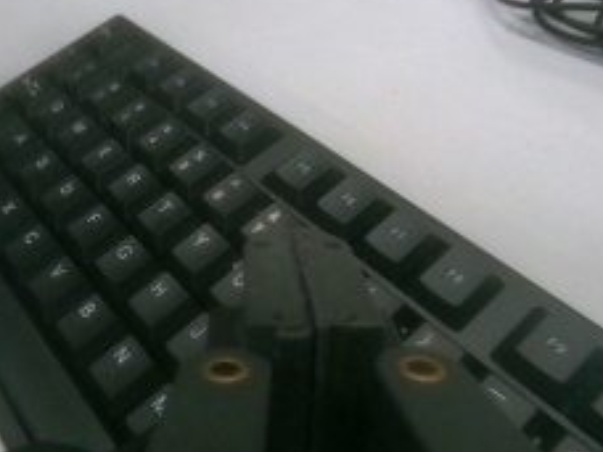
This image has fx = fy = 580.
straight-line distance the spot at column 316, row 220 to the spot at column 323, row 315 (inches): 4
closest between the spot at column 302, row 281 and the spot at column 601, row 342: spot at column 302, row 281
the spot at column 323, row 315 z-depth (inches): 3
